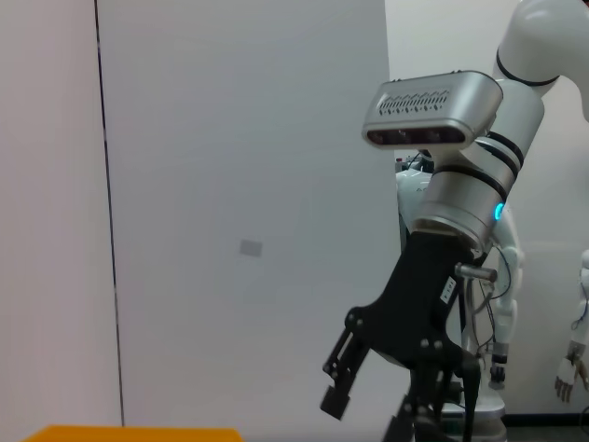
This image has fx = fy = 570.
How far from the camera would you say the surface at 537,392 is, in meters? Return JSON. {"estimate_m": 2.583}
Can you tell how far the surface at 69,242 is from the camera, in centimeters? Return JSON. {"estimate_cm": 68.7}
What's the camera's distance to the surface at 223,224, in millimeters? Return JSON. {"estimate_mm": 763}
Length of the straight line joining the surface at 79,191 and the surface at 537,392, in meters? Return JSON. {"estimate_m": 2.447}
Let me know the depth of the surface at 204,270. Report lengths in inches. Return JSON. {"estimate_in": 30.3}
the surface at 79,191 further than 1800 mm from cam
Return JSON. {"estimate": false}
